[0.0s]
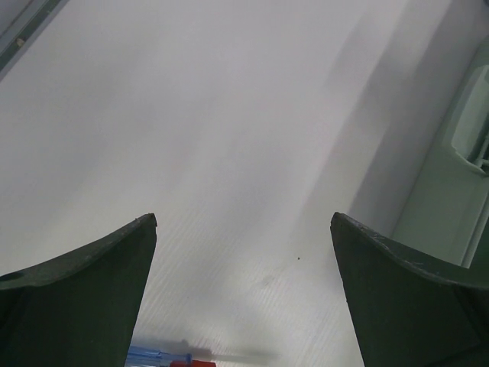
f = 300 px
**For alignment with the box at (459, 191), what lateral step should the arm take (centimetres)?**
20.4 cm to the right.

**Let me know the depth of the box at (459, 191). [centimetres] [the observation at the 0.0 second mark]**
28.1 cm.

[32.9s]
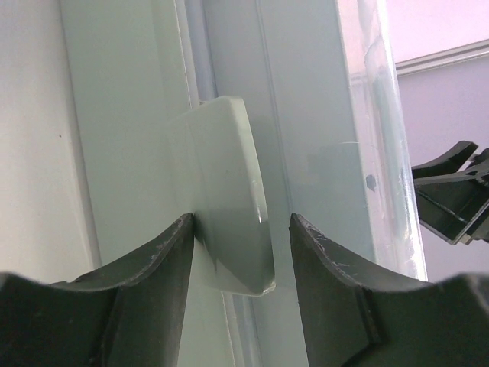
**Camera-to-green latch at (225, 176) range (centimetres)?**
14.3 cm.

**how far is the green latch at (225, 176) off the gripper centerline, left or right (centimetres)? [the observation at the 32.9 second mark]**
0.8 cm to the left.

